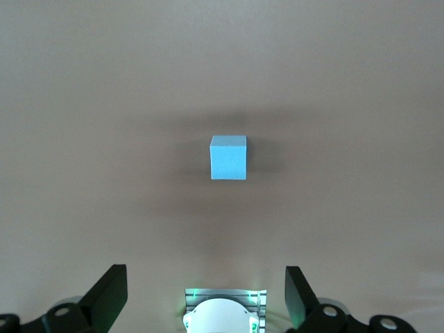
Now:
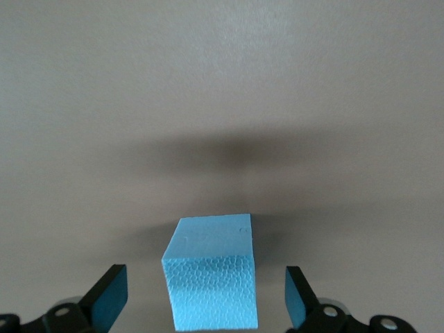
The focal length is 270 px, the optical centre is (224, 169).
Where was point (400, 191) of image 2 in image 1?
[311, 124]
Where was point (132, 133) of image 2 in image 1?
[198, 88]
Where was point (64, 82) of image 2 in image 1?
[171, 63]
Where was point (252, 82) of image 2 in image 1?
[252, 71]
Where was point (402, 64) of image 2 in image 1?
[313, 69]
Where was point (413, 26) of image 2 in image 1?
[318, 54]
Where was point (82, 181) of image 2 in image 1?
[172, 108]
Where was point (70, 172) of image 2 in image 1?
[167, 104]
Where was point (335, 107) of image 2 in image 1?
[285, 85]
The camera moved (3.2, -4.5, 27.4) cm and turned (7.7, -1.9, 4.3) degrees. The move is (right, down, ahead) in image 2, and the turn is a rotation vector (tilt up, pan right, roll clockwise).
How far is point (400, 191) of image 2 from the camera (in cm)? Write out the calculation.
Match in image 1: (311, 124)
Lens distortion: small
Without the rotation = (311, 124) rotated by (-7.7, 1.9, -4.3) degrees = (317, 154)
Shift in x = 317 - 400 = -83 px
Pixels from centre = 317 - 224 = 93 px
Depth = (focal length * move right - pixels from centre * move ahead) / shift = (270 * 3.2 - 93 * 27.4) / (-83) = (864 - 2548.2) / (-83) = -1684.2 / (-83) = 20.3 cm
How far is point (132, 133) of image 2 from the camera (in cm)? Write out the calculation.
Match in image 1: (198, 88)
Lens distortion: small
Without the rotation = (198, 88) rotated by (-7.7, 1.9, -4.3) degrees = (203, 128)
Shift in x = 203 - 132 = 71 px
Pixels from centre = 203 - 224 = -21 px
Depth = (focal length * move right - pixels from centre * move ahead) / shift = (270 * 3.2 - (-21) * 27.4) / 71 = (864 - (-575.4)) / 71 = 1439.4 / 71 = 20.3 cm
